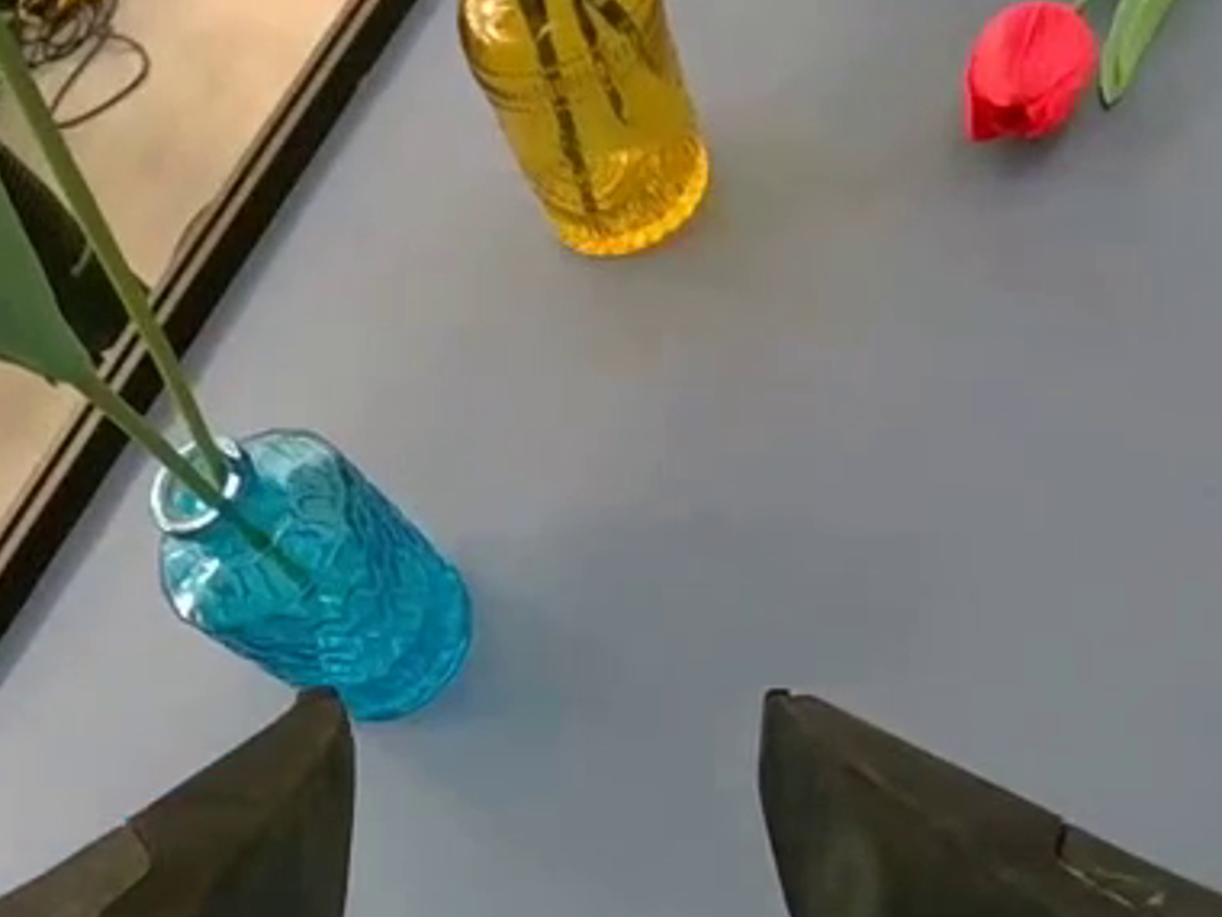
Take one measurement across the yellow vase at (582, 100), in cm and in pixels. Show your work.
Real size ≈ 6.0 cm
Opposite edges: (499, 123), (678, 74)
Apparent size = √((678 − 499)² + (123 − 74)²) = 186 px
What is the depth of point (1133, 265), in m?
0.299
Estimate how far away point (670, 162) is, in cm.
35.3
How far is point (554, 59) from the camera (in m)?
0.313
